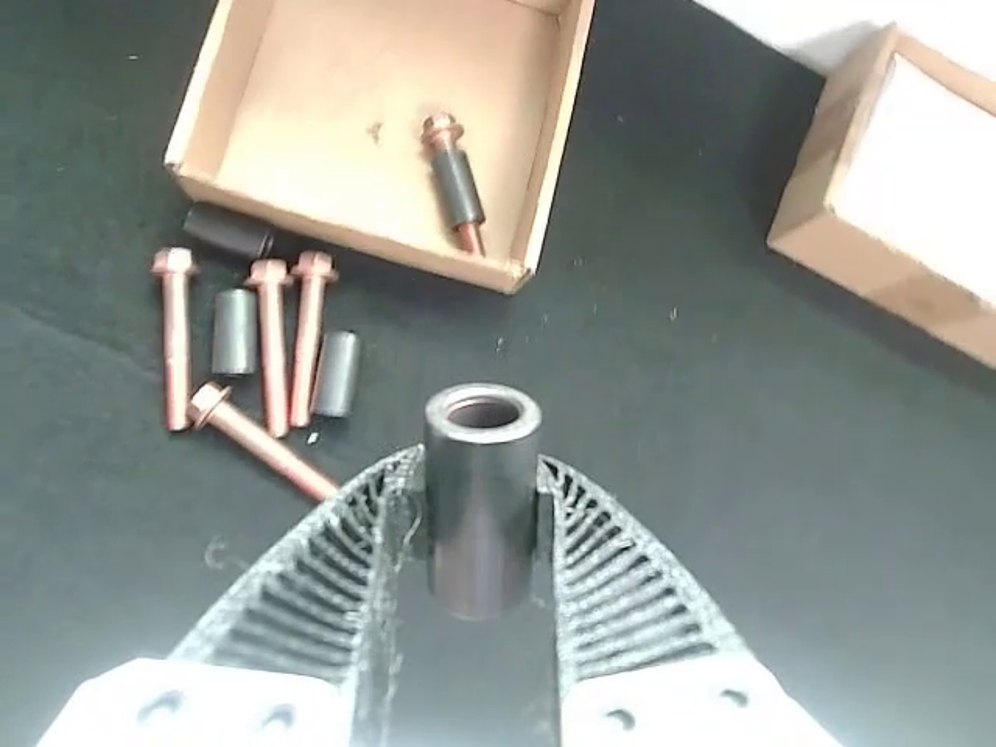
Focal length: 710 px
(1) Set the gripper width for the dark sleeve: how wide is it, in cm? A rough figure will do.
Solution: 2 centimetres.
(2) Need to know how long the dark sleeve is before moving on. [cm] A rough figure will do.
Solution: 4 centimetres.
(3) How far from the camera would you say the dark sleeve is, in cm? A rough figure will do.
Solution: 12 centimetres.
